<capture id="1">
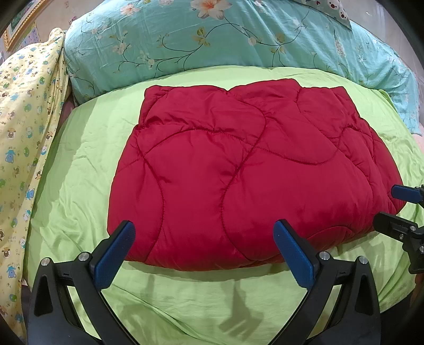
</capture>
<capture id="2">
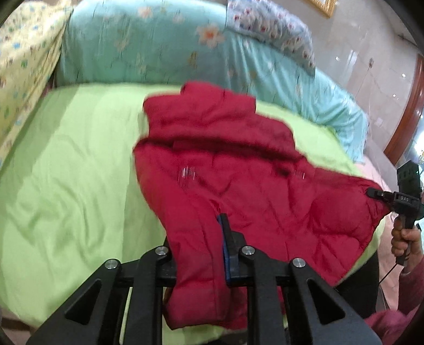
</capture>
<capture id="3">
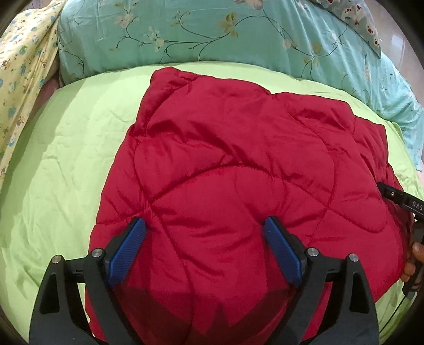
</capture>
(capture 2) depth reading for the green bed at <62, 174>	0.224 m
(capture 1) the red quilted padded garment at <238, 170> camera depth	0.171 m
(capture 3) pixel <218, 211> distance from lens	0.106 m
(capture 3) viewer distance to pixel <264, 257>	0.094 m
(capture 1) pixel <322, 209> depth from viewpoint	0.130 m
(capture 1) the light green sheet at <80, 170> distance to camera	0.321 m
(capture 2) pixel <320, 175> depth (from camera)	0.396 m
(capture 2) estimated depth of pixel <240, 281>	0.067 m
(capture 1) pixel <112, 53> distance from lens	0.365 m
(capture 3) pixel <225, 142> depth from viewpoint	0.123 m
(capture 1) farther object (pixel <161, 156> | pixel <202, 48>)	Pixel <202, 48>
